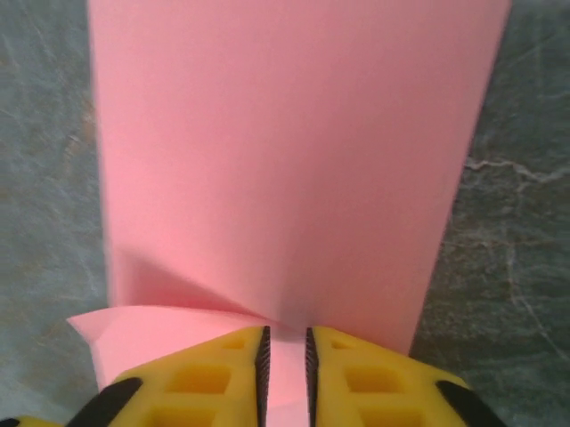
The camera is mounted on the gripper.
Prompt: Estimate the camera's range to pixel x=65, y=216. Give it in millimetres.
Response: around 136 mm

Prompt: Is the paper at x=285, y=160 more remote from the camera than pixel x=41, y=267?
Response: no

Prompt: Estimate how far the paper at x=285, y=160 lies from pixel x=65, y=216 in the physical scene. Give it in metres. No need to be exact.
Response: around 0.10 m

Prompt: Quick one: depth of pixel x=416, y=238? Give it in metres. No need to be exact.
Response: around 0.07 m

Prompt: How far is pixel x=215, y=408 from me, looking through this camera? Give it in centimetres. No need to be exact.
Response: around 6 cm

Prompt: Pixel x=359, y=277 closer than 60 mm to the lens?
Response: no

